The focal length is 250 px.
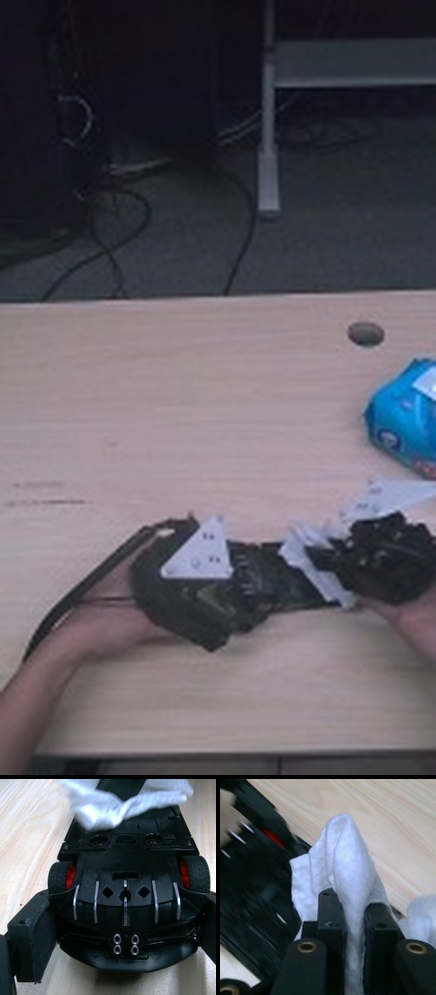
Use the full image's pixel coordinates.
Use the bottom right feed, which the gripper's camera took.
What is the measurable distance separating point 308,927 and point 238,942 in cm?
4.6

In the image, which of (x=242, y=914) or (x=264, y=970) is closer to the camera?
(x=264, y=970)

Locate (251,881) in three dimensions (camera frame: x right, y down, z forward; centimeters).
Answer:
(-3.9, -0.3, 12.3)

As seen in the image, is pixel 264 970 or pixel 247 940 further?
pixel 247 940

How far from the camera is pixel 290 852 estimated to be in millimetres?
134

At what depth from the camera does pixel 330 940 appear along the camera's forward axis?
0.073 m

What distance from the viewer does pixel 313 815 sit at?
201mm

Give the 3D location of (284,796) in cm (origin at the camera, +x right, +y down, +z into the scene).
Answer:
(-3.8, -8.0, 21.6)

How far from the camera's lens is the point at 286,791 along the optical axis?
21.9 centimetres

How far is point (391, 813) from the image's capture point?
19.5 centimetres

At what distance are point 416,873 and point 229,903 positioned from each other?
117mm

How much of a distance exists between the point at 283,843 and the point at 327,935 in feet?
0.256

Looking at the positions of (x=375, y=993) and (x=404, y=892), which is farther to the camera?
(x=404, y=892)

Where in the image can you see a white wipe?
[343,867]

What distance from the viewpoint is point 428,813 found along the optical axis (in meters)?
0.193

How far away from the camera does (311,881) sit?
0.313 ft

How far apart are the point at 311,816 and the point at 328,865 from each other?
0.120 m

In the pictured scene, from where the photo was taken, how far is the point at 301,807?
20.7cm
